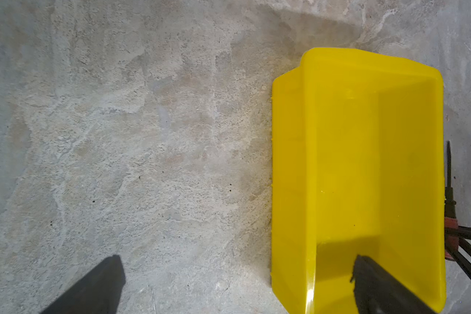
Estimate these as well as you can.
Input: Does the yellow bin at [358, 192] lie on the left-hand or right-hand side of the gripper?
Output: right
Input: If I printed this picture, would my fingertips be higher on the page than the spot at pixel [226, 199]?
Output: no
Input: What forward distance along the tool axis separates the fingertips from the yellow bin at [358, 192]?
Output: 0.181 meters
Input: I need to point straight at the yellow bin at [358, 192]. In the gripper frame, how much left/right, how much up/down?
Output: 0.153 meters right; 0.126 meters down
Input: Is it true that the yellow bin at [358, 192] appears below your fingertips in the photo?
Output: no
